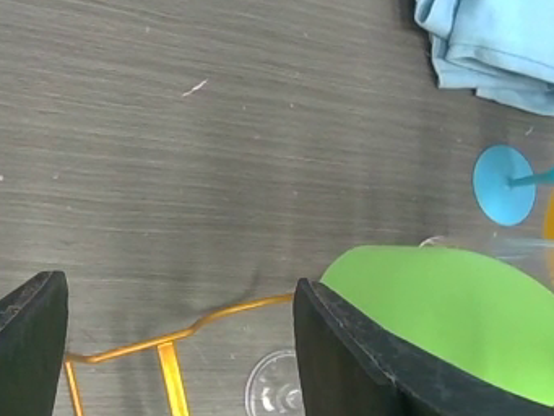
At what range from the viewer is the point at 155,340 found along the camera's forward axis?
395 mm

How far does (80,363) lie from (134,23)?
0.815 ft

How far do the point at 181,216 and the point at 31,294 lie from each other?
344 millimetres

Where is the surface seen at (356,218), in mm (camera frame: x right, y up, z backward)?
(64, -9, -539)

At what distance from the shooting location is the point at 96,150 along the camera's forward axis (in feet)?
1.444

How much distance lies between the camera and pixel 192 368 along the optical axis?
0.456 metres

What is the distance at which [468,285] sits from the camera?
0.866ft

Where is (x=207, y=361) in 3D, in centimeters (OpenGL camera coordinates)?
(-5.1, -11.2, -46.2)

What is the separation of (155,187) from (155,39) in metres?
0.112

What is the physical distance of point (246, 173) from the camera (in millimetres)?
495

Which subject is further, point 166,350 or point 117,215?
point 117,215

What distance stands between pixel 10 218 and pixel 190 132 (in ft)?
0.482

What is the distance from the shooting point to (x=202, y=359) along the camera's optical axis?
46.1 cm

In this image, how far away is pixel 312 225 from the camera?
51.9 centimetres

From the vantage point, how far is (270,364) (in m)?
0.486

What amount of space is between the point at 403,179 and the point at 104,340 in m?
0.290

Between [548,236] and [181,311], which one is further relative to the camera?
[181,311]

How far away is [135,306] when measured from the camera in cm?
44.1

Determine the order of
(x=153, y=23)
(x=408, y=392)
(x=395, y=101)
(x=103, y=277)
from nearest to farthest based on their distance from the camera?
(x=408, y=392), (x=103, y=277), (x=153, y=23), (x=395, y=101)

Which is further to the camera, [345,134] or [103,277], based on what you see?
[345,134]

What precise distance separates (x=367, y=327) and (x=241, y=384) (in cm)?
38.0

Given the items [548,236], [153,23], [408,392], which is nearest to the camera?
[408,392]

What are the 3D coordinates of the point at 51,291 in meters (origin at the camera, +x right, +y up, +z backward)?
(-0.046, -0.017, -0.125)
